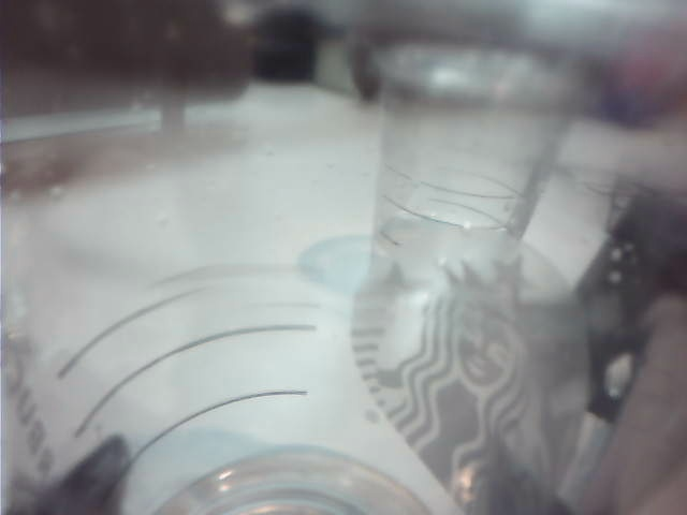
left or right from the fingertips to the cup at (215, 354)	Left
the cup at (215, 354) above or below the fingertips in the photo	Above
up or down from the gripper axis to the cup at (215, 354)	Down
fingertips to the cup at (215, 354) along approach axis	10.2 centimeters
